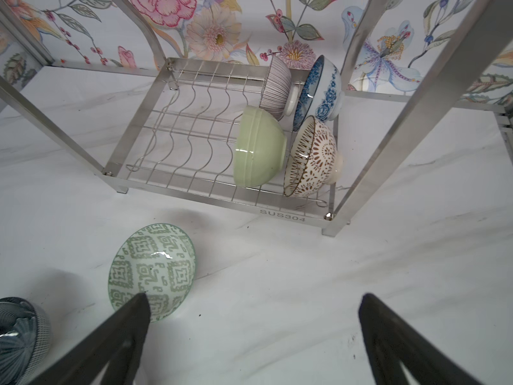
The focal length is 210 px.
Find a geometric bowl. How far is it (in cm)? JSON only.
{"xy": [152, 269], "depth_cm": 32.8}
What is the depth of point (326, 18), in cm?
41.8
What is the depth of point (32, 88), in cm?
56.8
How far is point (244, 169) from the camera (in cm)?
28.5
